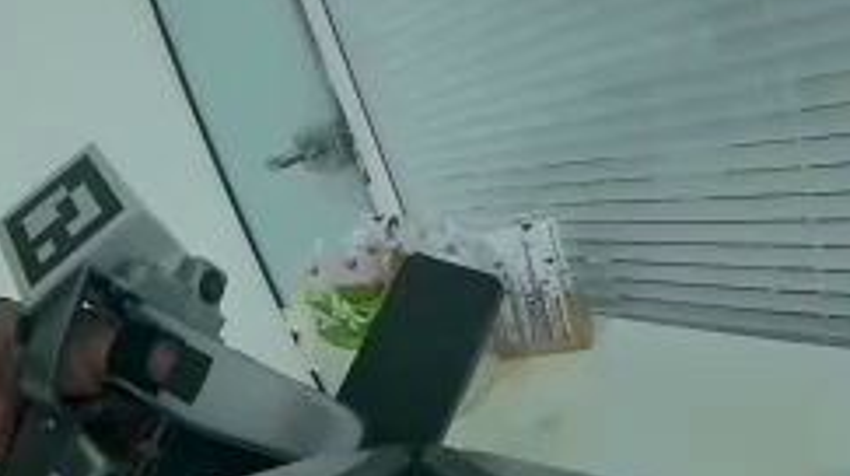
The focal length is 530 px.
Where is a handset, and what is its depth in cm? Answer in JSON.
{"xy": [421, 334], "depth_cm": 20.2}
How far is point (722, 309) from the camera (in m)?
0.45
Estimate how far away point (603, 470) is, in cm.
34.5
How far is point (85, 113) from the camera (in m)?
1.34
